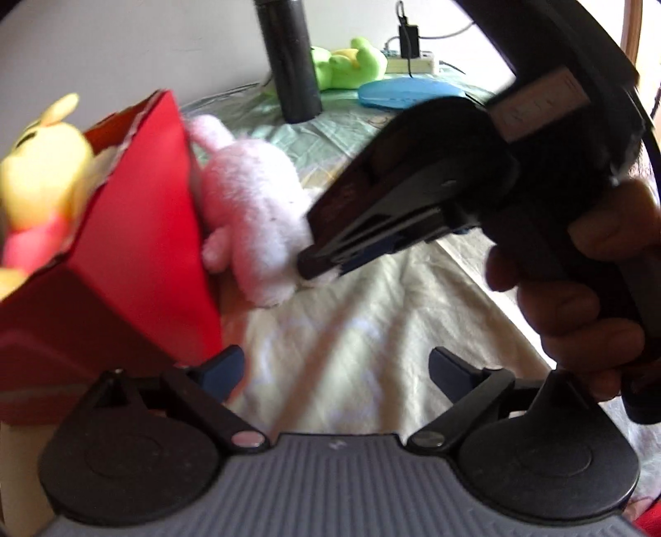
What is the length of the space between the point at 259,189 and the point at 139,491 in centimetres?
18.3

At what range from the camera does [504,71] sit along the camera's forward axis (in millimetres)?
606

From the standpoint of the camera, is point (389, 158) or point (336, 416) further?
point (336, 416)

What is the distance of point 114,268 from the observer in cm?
8.7

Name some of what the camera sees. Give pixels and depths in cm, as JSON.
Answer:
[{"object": "white rabbit toy", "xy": [251, 215], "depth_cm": 18.7}, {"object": "bed sheet", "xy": [372, 331], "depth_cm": 18.1}, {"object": "red box", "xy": [136, 231], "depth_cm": 10.8}]

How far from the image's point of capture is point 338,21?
0.46 m

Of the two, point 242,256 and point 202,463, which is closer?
point 202,463

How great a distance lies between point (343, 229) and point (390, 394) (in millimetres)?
97

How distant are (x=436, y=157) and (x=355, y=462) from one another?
0.07m

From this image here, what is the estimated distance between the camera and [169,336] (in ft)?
0.38

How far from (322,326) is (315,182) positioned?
14.9 centimetres

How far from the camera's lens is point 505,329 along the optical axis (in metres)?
0.17

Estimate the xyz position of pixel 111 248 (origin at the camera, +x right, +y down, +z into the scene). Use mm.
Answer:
(-82, -9, 87)

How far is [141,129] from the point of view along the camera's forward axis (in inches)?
4.84

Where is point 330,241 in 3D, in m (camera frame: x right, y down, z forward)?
(-0.004, -0.013, 0.118)

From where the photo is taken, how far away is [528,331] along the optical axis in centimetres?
16.6

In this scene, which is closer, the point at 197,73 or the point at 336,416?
the point at 336,416

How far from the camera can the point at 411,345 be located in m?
0.17
